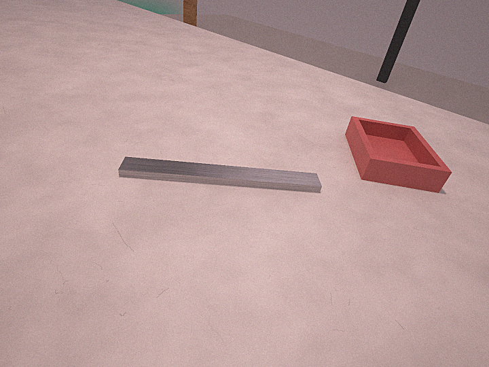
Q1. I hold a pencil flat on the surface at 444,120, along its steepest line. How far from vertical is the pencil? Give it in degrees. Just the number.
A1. 90

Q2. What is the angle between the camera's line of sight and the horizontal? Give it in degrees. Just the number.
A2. 36

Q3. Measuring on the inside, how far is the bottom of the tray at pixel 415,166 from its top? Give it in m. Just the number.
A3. 0.021

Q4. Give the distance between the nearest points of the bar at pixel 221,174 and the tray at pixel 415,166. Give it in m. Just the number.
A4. 0.059

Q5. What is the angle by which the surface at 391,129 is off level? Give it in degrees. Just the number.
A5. 89

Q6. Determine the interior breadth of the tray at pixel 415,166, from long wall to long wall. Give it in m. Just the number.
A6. 0.074

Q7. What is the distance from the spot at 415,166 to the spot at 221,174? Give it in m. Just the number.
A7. 0.217

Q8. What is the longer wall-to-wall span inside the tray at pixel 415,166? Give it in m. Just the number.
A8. 0.104

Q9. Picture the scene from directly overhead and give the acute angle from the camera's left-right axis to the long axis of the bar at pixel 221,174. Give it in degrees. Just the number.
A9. 2

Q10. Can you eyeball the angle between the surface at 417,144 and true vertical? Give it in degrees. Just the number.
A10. 1

